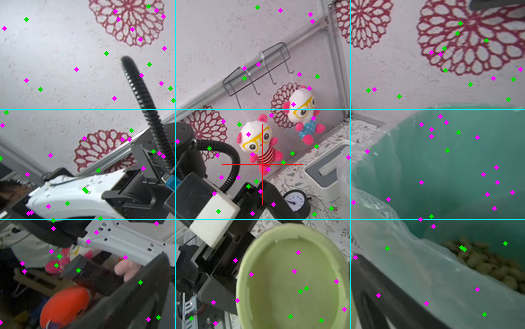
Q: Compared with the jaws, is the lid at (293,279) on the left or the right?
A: Right.
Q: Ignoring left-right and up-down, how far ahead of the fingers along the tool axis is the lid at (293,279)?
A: 1.2 cm.
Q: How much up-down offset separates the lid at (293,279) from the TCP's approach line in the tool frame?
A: Down 2.9 cm.
